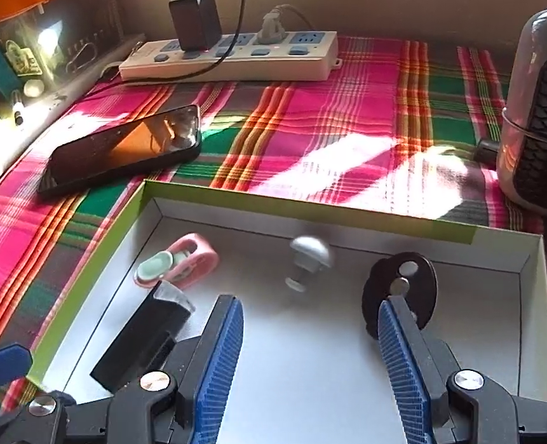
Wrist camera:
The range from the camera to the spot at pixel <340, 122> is 311 mm.
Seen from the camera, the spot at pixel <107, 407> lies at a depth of 76 mm.
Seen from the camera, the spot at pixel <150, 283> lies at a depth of 208 mm.
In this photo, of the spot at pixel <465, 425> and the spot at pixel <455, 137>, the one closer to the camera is the spot at pixel <465, 425>.
